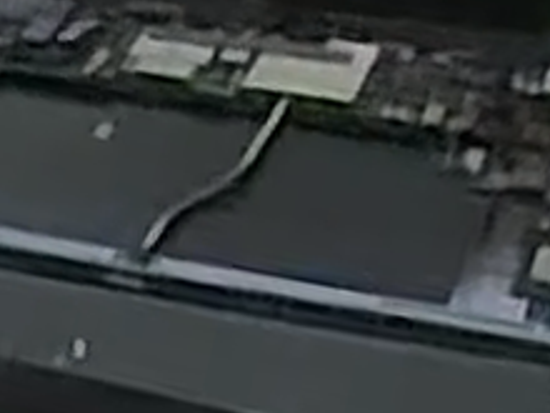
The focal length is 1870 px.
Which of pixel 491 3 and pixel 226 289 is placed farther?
pixel 491 3

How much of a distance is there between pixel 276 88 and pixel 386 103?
38mm

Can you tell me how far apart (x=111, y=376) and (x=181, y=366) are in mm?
20

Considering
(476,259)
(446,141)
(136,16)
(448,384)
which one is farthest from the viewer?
(136,16)

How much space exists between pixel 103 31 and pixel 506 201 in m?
0.170

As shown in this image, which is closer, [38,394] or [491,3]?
[38,394]

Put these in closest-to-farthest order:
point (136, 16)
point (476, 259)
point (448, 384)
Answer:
point (448, 384) < point (476, 259) < point (136, 16)

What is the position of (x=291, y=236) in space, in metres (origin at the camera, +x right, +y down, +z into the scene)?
(0.005, 0.009, 0.567)

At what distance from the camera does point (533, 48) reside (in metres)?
0.650

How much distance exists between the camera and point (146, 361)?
20.47 inches

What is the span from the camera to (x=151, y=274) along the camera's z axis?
546mm

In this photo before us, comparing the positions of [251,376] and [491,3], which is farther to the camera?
[491,3]

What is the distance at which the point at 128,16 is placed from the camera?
2.219 feet

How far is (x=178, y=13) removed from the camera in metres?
0.679

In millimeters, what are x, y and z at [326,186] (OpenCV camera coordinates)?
(16, -6, 591)

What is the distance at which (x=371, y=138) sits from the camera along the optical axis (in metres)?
0.612

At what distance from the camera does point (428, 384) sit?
0.503m

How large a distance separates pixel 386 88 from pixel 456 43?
1.43 inches

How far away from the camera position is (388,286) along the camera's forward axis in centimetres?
54.2

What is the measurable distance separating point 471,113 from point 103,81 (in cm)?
12.5

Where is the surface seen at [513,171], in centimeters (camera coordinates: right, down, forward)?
(7.3, -1.1, 59.1)

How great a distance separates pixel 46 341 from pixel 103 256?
0.039 metres

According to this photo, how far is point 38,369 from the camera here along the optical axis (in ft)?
1.718
